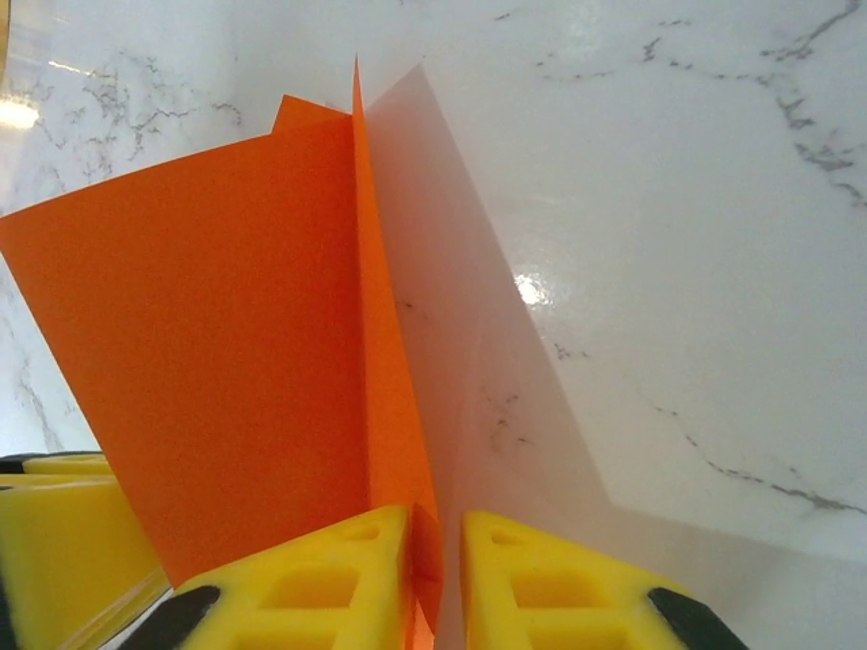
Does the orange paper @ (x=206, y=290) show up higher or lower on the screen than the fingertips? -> higher
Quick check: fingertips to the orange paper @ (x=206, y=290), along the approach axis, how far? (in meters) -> 0.034
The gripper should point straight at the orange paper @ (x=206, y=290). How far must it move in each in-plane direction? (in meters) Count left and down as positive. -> [0.048, -0.033]
